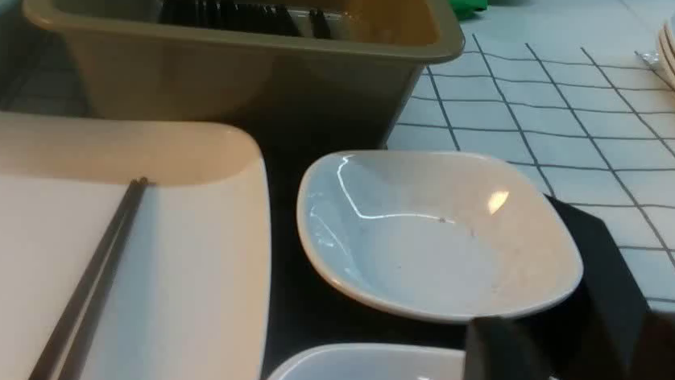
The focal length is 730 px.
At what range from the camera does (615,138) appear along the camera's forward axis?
0.511m

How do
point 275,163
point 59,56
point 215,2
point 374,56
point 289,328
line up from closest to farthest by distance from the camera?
point 289,328, point 374,56, point 275,163, point 59,56, point 215,2

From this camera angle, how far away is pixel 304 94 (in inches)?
15.49

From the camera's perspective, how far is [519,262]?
0.357m

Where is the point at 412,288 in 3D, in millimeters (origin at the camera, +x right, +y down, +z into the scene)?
(35, 47, 347)

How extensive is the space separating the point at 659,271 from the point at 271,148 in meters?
0.222

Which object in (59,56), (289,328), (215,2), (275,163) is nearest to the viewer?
(289,328)

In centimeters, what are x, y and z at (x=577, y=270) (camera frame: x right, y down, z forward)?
(10.5, 3.5, 32.4)

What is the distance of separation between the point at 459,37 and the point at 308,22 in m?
0.248

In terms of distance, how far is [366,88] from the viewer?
391 millimetres

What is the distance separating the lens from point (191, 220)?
1.216 feet

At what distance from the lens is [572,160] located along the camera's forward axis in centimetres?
48.2

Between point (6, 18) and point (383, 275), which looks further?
point (6, 18)

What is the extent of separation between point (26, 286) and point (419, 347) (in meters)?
0.175

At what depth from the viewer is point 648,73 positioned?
0.614 metres

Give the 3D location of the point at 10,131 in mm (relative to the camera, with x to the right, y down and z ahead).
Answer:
(-179, -32, 396)

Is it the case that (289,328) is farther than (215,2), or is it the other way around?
(215,2)

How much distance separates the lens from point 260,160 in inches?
15.30

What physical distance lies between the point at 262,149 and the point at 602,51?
14.17 inches

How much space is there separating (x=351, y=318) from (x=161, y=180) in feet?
0.451

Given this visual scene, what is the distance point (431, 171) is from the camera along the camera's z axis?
1.302ft

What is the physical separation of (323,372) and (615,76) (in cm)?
43.2
